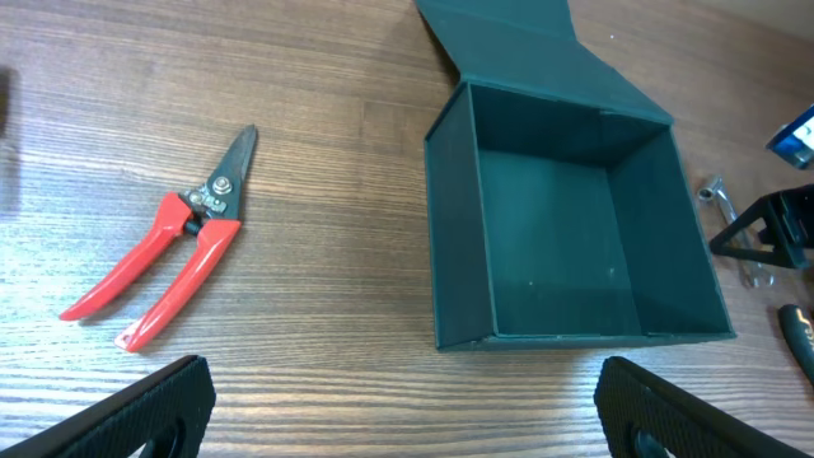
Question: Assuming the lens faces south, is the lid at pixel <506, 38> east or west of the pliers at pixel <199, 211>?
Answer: West.

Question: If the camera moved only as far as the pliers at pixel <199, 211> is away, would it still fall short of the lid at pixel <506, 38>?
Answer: Yes.

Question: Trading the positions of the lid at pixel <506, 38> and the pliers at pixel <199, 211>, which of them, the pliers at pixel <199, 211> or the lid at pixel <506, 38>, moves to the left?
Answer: The lid.

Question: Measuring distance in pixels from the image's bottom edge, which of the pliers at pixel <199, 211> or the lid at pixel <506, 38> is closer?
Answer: The pliers.

